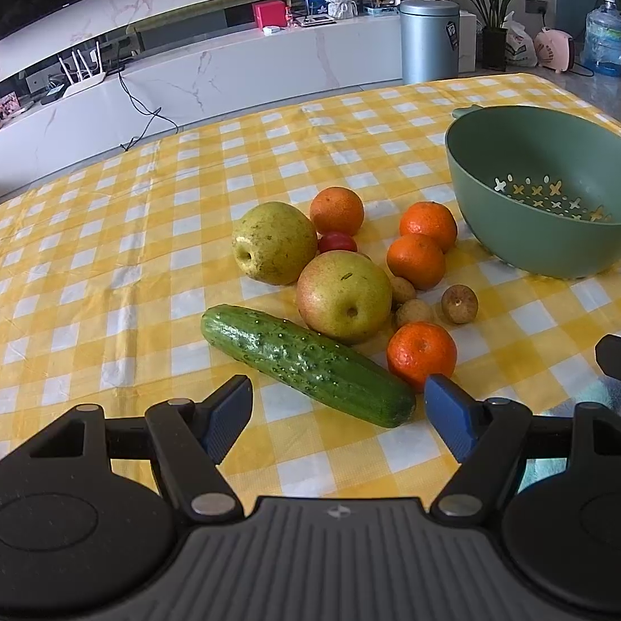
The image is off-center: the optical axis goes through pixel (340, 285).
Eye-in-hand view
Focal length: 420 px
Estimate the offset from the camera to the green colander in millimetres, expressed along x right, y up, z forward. (229, 96, 397)
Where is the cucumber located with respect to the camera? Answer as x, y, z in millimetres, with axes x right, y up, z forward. (-4, -52, 239)
